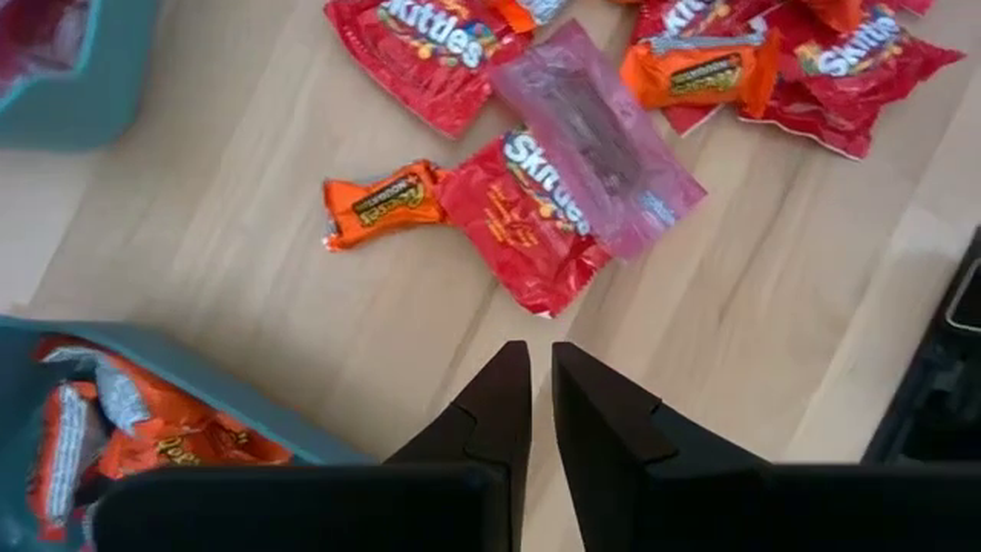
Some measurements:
> A mislabeled point sits on the pink wrapper seen at (635, 190) although it was supposed to mark the orange candy wrapper seen at (373, 209). Is the mistake an offset to the left or right?
Right
> If I draw an arrow from the gripper to the pink wrapper seen at (635, 190), does it point left or right?
Right
